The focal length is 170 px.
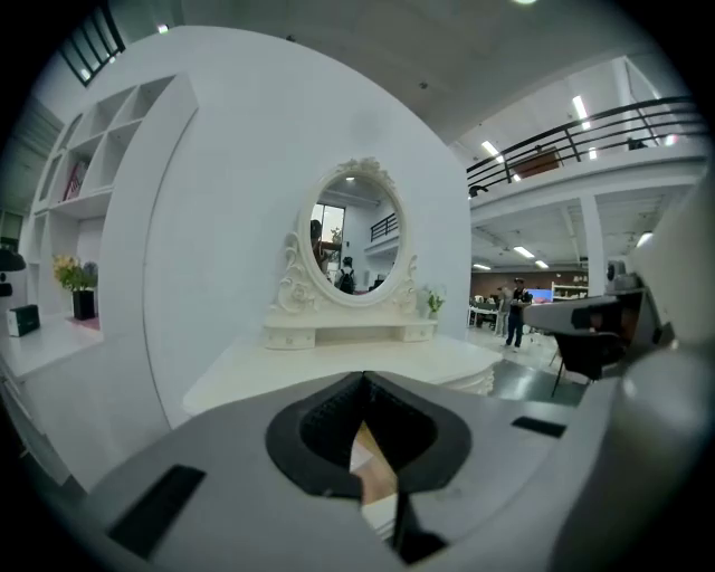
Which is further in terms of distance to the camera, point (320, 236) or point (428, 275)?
point (428, 275)

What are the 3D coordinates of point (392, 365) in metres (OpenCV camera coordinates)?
(0.106, 0.248, 0.485)

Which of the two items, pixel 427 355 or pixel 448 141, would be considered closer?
pixel 427 355

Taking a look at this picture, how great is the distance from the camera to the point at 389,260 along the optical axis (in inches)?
32.98

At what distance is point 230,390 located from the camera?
0.270m

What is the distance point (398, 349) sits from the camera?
629 millimetres

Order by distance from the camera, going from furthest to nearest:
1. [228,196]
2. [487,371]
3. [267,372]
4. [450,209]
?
[450,209], [228,196], [487,371], [267,372]

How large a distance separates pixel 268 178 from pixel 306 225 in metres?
0.290

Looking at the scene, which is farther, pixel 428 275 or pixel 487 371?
pixel 428 275

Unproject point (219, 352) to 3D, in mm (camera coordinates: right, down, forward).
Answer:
(-591, 284, 565)

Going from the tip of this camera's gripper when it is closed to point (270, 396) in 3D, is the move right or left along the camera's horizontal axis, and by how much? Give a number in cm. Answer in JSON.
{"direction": "left", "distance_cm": 4.9}

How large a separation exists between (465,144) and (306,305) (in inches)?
230.21

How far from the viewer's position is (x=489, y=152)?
10.767 feet

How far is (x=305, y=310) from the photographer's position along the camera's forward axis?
0.657 metres

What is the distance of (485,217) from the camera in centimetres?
259.9

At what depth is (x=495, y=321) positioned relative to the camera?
4.684 m

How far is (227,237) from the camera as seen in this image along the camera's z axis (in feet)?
1.861

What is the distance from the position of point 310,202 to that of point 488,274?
21.649 ft

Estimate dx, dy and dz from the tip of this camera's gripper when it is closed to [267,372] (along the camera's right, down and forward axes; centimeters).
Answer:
(-24.3, 17.1, 26.4)

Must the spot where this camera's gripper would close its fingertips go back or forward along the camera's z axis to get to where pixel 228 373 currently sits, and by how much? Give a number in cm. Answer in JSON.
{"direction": "forward", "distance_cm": 21.6}

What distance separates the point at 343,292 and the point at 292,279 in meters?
0.226

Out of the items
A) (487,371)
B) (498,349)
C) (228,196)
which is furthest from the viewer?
(498,349)

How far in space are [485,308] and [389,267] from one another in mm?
5829

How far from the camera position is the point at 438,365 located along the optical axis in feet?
1.587

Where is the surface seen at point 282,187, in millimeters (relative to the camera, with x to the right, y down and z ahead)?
(-331, -430, 629)

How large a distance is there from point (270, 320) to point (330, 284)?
270mm

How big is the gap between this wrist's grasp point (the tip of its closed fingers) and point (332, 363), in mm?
417
